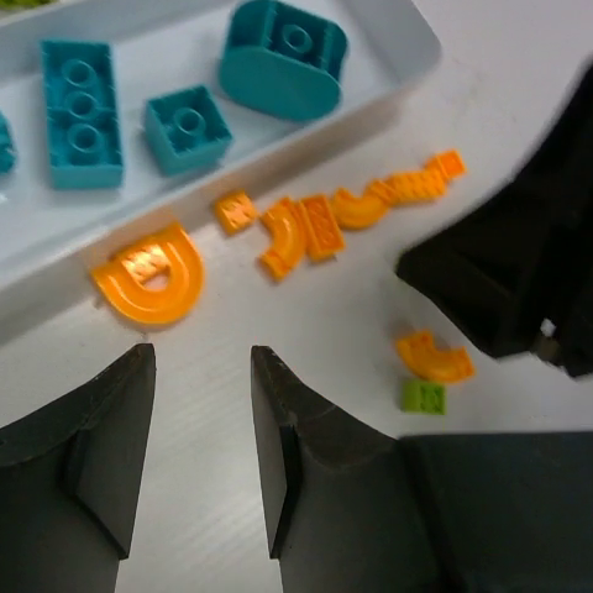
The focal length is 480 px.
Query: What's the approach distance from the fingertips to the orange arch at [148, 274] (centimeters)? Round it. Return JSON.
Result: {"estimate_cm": 7}
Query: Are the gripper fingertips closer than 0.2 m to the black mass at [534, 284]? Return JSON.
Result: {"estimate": true}
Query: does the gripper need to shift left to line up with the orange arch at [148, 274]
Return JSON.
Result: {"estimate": true}
